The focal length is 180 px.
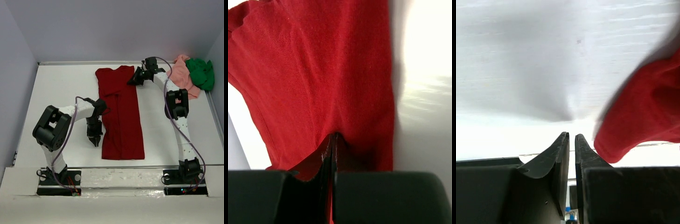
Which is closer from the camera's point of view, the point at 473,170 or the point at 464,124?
the point at 473,170

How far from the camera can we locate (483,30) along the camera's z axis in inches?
2.75

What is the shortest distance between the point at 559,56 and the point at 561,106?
0.166 feet

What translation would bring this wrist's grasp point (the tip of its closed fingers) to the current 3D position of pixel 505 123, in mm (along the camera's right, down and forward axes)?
(-55, -9, 3)

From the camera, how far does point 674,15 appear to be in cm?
6.7

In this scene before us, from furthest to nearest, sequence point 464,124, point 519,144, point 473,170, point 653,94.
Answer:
point 519,144 > point 464,124 > point 653,94 > point 473,170

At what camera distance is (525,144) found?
0.21 meters

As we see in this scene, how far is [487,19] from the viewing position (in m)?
0.07

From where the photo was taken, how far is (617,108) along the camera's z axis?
0.13 m

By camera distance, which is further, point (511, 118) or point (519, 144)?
point (519, 144)

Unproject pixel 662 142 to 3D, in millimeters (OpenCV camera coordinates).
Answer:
(130, 41, 241)

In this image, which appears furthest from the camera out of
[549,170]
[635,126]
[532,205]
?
[635,126]

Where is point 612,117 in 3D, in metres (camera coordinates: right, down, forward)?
(0.033, 0.004, 0.137)

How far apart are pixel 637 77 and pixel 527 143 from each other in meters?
0.15

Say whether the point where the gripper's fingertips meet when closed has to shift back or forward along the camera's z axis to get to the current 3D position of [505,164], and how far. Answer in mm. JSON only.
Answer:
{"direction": "forward", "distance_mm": 146}

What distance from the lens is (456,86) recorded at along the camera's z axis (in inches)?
4.00

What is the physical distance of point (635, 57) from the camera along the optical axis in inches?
3.42

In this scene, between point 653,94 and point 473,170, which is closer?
point 473,170

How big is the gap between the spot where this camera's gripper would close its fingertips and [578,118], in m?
0.01

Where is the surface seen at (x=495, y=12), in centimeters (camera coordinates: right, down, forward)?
(-2.4, -3.4, 6.4)

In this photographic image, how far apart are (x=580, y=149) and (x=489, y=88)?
0.204 feet

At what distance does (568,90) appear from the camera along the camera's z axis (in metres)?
0.11

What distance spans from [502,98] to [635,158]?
28.9cm

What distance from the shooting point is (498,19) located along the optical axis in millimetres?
66

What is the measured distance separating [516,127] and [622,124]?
0.09 m

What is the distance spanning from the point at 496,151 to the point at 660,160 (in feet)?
1.12

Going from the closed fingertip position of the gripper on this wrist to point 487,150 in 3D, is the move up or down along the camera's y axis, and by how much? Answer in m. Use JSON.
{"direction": "down", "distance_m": 0.029}
